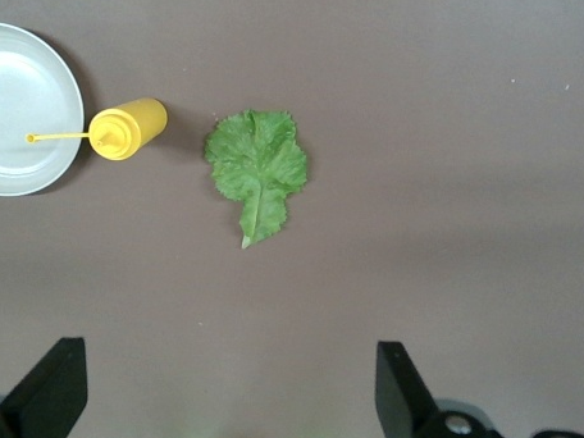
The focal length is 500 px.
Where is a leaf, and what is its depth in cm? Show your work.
Pixel: (255, 156)
Edge pixels: (237, 114), (284, 221)
Apparent span = √((284 - 237)² + (221 - 114)²) = 117 px
Real span ≈ 14.0 cm
Depth = focal length · real span / apparent span = 500 · 14.0 / 117 = 59.8 cm
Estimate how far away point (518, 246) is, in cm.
62.2
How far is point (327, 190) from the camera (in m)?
0.607
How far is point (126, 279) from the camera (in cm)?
63.3
